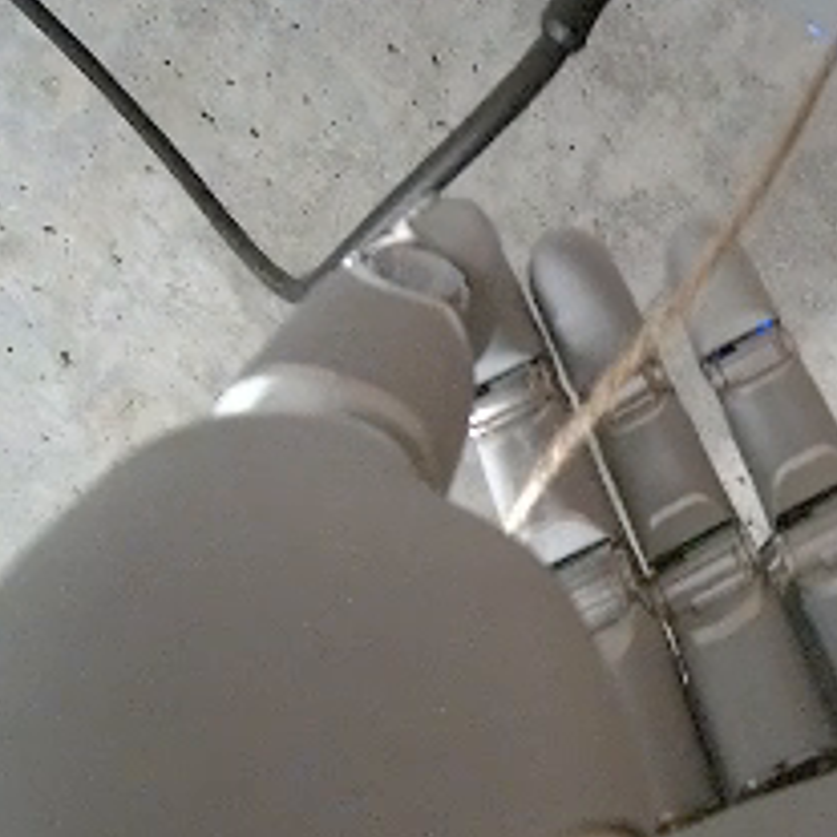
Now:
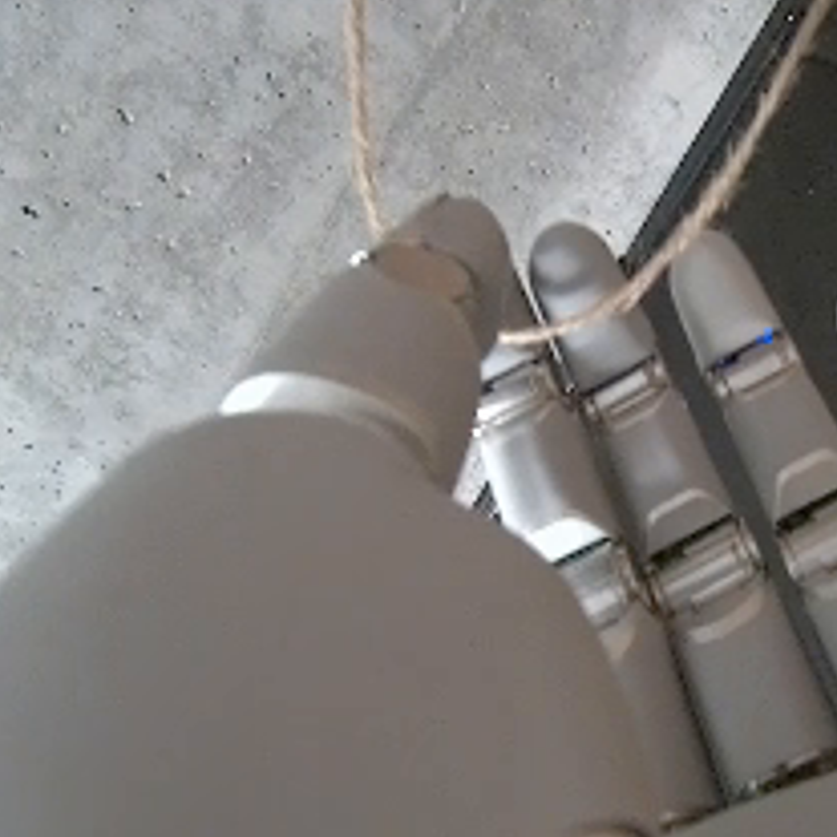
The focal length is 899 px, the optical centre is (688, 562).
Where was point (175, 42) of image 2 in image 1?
[525, 193]
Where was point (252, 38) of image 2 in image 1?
[587, 189]
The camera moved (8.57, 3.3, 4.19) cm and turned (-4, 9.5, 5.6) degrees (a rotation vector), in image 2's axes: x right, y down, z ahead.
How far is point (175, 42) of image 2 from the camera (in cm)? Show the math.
Match in image 1: (525, 193)
Lens distortion: small, but non-square pixels can throw off triangulation
Estimated depth ≈ 64.5 cm
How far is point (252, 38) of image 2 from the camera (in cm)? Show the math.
Match in image 1: (587, 189)
Lens distortion: small, but non-square pixels can throw off triangulation
Estimated depth ≈ 66.4 cm
